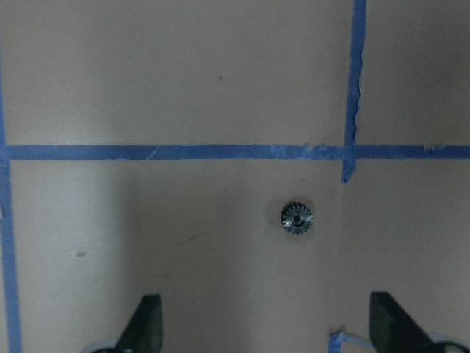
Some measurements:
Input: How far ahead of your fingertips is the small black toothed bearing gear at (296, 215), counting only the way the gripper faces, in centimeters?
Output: 8.9cm
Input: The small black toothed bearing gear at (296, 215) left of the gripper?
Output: no
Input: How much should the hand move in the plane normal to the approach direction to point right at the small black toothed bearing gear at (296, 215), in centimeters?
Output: right 3.0cm, then up 2.1cm
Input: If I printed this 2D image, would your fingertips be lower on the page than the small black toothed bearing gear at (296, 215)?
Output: yes
